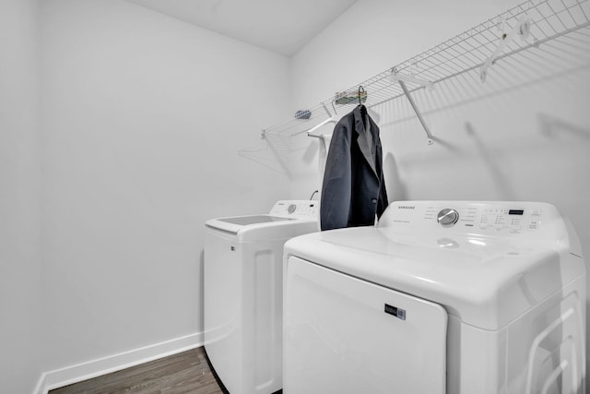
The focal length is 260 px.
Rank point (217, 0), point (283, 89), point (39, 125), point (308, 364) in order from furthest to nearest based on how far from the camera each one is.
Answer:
point (283, 89), point (217, 0), point (39, 125), point (308, 364)

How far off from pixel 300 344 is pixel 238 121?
6.13 feet

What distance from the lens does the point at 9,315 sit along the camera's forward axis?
114cm

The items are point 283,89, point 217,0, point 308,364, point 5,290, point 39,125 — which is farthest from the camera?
point 283,89

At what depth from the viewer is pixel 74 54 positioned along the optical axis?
1.65 m

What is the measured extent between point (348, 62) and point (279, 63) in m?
0.87

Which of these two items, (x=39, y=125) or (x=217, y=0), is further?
(x=217, y=0)

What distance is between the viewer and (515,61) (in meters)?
1.11

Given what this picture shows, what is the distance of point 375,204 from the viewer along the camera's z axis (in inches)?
55.4

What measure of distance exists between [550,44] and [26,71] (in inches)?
95.3

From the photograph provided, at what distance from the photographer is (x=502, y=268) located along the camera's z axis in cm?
56

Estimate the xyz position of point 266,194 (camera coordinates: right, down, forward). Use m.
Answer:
(-0.26, -0.03, 2.41)

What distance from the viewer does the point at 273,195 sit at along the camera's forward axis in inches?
96.5

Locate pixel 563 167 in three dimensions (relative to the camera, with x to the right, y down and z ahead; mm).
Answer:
(1014, -111, 983)

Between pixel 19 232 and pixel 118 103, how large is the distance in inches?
38.3

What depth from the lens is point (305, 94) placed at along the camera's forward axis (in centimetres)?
239

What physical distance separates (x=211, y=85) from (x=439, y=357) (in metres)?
2.26

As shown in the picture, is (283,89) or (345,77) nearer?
(345,77)

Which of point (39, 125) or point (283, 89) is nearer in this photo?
point (39, 125)

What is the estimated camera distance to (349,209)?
54.7 inches

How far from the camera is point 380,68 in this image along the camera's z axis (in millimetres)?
1674

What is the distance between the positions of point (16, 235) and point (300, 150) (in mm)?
1906

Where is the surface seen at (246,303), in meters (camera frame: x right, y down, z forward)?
(-0.25, 0.54, 1.33)
